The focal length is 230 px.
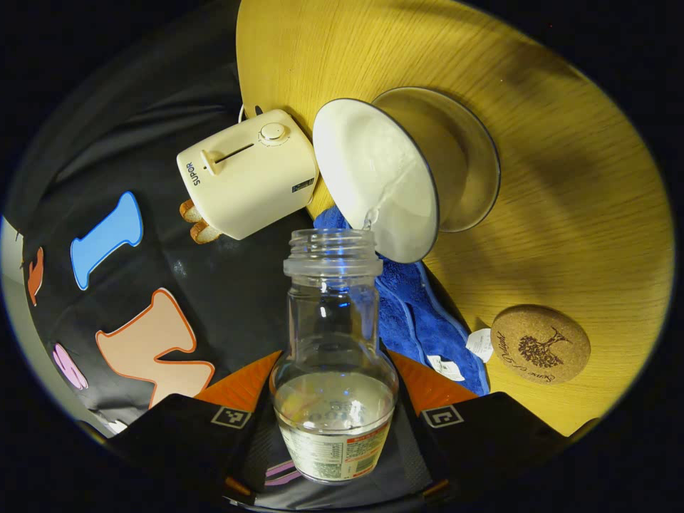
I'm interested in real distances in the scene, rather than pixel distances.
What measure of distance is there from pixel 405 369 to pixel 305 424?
61 millimetres

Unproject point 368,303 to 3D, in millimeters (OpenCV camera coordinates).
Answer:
(11, 21, 89)

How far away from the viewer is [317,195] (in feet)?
1.175

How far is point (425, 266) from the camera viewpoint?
0.218 metres

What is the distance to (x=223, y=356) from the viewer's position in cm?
37.2

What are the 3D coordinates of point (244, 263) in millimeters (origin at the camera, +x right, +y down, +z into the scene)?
(-190, 16, 417)

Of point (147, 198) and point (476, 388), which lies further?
point (147, 198)

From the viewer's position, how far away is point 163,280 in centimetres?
36.9

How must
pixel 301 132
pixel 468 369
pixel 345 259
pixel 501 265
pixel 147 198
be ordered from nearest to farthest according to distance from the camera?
pixel 345 259 → pixel 501 265 → pixel 468 369 → pixel 301 132 → pixel 147 198

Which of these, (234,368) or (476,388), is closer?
(476,388)

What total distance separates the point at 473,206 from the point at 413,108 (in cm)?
7.6

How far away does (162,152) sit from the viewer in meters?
0.341

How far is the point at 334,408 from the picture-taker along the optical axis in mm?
70

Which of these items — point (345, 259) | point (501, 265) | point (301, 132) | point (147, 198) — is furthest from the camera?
point (147, 198)

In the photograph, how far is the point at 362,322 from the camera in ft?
0.289

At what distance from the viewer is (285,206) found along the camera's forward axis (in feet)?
1.114

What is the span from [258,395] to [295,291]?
0.191ft

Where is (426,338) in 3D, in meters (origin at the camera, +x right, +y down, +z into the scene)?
(0.099, 0.107, 0.236)

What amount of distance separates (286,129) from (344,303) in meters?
0.255

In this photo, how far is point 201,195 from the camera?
0.212m

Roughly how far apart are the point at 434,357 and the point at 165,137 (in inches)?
26.98

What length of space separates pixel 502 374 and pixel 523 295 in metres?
0.134

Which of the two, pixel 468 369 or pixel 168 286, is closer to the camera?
pixel 468 369
